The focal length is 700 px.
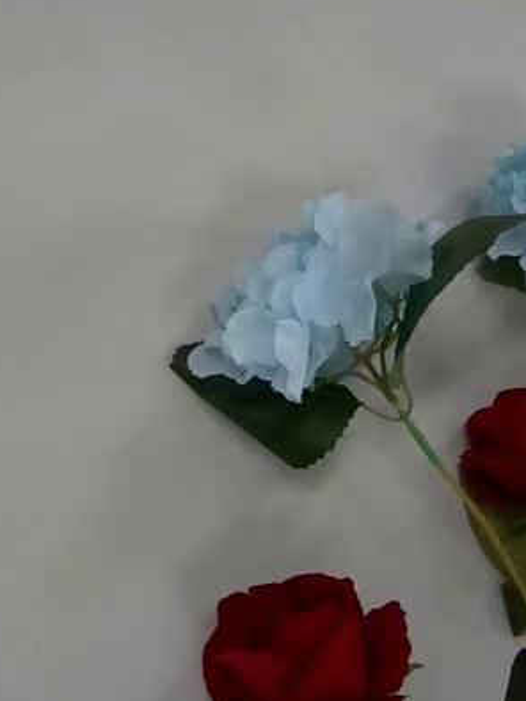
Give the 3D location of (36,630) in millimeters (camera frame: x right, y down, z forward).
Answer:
(-96, 119, 291)

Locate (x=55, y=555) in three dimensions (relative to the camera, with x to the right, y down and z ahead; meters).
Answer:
(-0.092, 0.091, 0.304)

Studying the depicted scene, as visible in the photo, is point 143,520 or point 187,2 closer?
point 143,520

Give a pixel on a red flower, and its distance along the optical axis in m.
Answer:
(306,675), 0.281 m

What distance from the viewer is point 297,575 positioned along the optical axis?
0.355m

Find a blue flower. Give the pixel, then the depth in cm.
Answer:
(317, 292), 30.7 cm

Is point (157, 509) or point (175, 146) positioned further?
point (175, 146)

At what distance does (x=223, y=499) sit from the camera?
349mm

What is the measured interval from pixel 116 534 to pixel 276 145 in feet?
0.840

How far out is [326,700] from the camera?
282 millimetres

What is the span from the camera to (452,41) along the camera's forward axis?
1.814 feet

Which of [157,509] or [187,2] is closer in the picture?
[157,509]

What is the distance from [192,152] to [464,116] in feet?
0.770

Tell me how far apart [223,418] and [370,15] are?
34.1 cm

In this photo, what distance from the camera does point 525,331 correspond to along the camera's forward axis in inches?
19.09

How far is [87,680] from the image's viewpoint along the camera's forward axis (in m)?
0.295

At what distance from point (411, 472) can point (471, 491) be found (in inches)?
1.61

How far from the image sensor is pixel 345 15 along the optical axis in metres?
0.506

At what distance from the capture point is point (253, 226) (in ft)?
1.343
